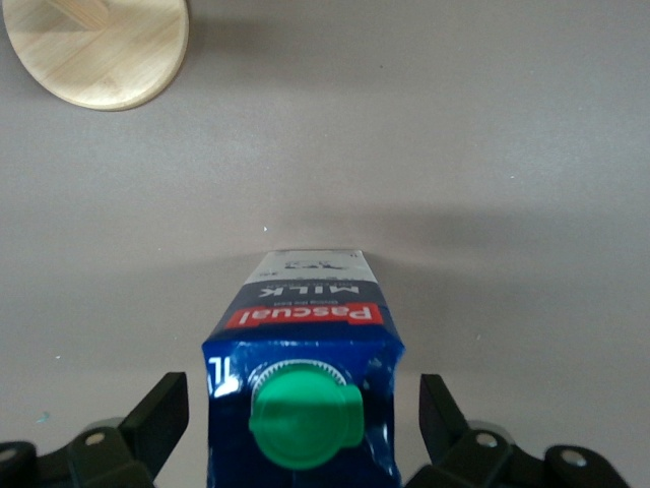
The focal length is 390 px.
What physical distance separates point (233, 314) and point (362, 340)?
0.05 m

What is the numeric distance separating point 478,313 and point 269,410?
252mm

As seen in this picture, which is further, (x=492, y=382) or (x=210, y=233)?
(x=492, y=382)

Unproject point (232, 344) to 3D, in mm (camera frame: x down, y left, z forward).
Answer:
(31, 31, 128)

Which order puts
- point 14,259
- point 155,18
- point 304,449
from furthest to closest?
1. point 14,259
2. point 155,18
3. point 304,449

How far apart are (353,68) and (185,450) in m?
0.35

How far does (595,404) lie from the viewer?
1.129ft

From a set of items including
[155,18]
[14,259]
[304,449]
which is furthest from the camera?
[14,259]

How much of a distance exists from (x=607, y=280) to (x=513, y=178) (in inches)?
4.74

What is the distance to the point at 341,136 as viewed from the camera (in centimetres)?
30.3

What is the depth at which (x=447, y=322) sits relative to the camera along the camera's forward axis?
1.080 ft

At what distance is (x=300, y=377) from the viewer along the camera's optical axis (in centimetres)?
12.2

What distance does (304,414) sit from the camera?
0.12 metres

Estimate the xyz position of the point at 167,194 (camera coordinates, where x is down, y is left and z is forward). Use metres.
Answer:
(-0.042, 0.126, 0.307)

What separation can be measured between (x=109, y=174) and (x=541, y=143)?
13.34 inches

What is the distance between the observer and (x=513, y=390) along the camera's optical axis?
0.34m

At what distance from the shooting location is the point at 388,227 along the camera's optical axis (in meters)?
0.32

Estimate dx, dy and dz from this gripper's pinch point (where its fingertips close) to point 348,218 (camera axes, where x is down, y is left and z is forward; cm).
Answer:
(-8.6, -2.7, 14.9)

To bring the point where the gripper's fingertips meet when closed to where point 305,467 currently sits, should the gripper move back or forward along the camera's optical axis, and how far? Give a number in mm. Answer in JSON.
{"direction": "back", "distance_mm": 42}

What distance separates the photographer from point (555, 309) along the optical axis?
329 millimetres

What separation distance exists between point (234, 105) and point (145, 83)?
64 millimetres

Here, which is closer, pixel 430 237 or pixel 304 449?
pixel 304 449

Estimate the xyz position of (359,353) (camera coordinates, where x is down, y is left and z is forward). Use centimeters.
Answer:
(3.4, -1.0, 12.8)

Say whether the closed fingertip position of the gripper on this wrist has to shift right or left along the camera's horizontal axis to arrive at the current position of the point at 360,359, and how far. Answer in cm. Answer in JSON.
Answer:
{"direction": "right", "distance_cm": 2.1}

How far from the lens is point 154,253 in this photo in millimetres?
314

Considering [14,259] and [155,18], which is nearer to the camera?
[155,18]

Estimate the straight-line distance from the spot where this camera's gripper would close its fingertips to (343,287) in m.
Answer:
0.05
